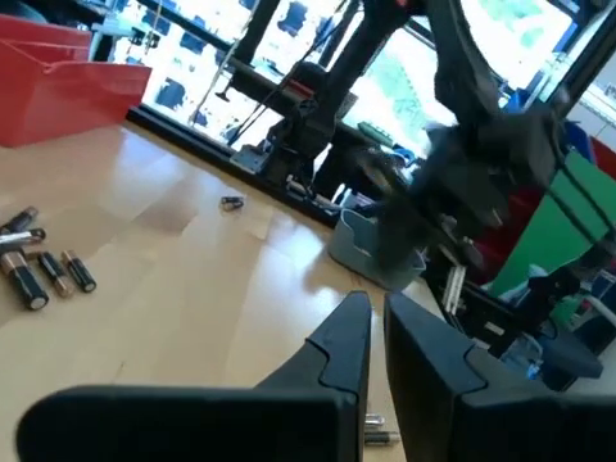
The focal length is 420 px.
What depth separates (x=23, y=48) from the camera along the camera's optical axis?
517 millimetres

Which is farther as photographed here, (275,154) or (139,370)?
(275,154)

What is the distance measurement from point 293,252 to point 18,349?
374mm

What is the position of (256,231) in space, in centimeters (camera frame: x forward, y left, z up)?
(59.3, 7.2, -0.1)

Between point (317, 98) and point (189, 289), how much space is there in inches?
16.80

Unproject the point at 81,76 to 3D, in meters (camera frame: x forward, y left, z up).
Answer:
(0.491, 0.260, 0.178)

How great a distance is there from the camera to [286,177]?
0.770 meters

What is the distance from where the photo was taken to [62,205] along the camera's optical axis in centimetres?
41.2

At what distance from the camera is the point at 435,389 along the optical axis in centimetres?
6.3

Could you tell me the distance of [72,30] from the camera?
0.602m

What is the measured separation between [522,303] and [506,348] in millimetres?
103

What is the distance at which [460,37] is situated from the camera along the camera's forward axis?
45.8cm

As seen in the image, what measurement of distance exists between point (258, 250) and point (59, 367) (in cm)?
30.2

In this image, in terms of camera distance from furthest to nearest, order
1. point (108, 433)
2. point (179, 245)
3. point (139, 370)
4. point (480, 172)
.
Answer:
point (179, 245), point (480, 172), point (139, 370), point (108, 433)

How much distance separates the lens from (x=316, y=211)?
0.772 metres

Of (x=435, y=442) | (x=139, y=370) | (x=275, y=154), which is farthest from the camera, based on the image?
(x=275, y=154)

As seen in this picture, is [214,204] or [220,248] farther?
[214,204]

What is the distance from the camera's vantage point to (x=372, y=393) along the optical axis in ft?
1.292

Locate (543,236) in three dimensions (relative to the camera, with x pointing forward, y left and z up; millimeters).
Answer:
(2122, -1239, -31)

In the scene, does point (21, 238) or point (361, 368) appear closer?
point (361, 368)

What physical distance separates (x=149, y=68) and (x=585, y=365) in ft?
8.679

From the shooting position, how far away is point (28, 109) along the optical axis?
1.429 ft

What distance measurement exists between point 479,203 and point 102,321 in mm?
345
